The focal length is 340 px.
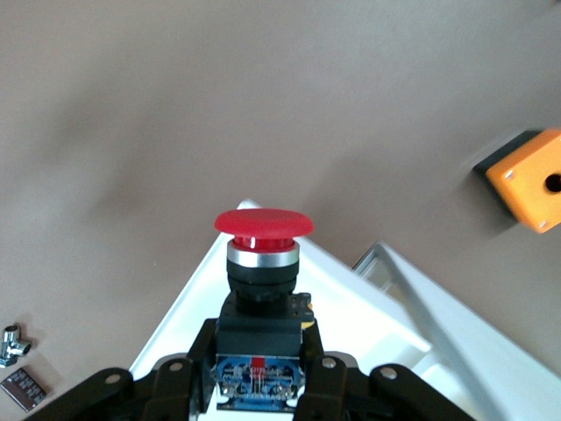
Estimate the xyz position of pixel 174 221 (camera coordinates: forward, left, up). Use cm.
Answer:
(44.0, 14.0, -1.2)

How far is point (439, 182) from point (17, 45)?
1.733ft

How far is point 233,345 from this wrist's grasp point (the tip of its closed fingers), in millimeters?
34

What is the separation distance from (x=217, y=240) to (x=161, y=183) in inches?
7.64

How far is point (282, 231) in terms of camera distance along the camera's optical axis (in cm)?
13.2

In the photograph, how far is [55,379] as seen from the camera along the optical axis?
529mm

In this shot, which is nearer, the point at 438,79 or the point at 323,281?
the point at 323,281

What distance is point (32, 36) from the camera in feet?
1.300

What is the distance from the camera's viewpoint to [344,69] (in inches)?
14.92

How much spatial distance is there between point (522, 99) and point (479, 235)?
161mm

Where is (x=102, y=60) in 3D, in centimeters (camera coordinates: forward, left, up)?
(39.7, 21.3, 17.9)

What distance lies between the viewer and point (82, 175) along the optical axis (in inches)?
17.14

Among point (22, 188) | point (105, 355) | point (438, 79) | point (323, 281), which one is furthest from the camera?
point (105, 355)

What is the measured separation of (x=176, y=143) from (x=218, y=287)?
0.692 ft

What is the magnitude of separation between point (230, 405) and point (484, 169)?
14.75 inches

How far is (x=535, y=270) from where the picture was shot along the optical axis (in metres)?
0.419

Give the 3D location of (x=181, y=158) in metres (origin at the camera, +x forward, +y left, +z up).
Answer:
(0.419, 0.125, 0.066)

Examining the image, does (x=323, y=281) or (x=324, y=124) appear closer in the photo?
(x=323, y=281)

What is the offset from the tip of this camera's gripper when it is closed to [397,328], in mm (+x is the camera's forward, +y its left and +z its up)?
(104, -102, -33)

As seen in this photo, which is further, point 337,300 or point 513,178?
point 513,178

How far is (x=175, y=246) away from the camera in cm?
44.9

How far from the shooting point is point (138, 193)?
43.5 centimetres

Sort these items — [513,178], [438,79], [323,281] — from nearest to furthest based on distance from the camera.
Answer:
[323,281] → [513,178] → [438,79]

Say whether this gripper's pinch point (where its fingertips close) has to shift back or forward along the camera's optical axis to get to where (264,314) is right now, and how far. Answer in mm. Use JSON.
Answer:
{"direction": "back", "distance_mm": 27}

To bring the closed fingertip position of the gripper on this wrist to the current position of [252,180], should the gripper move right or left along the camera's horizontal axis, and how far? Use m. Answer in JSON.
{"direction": "left", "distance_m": 0.027}

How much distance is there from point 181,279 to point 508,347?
0.426 meters

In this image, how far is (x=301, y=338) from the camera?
0.446ft
